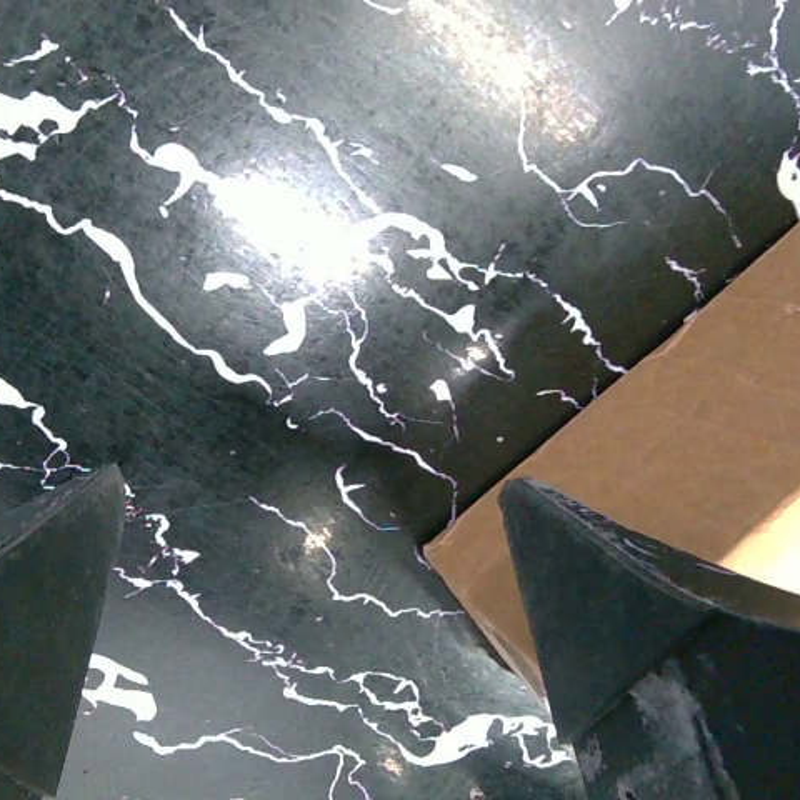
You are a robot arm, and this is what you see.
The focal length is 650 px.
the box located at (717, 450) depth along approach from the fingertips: 1.1 centimeters
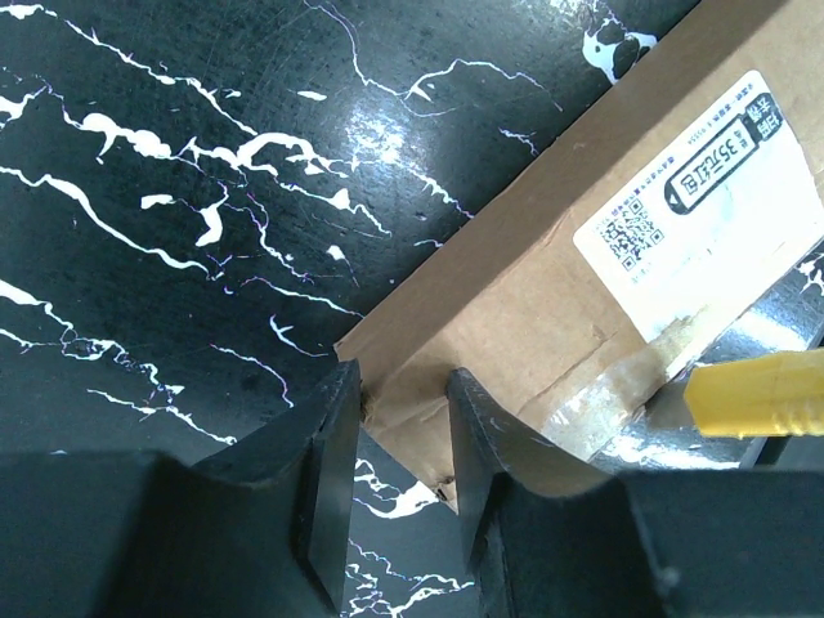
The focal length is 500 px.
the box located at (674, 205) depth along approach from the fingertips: 4.1 centimeters
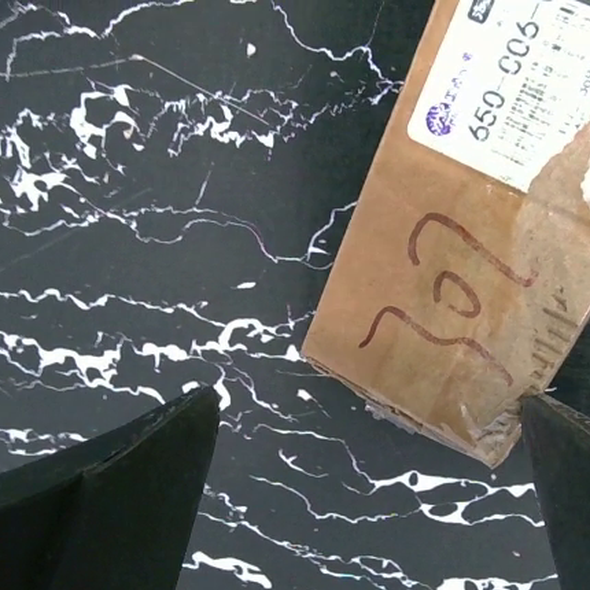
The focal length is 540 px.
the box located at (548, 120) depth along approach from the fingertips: 4.3 centimeters
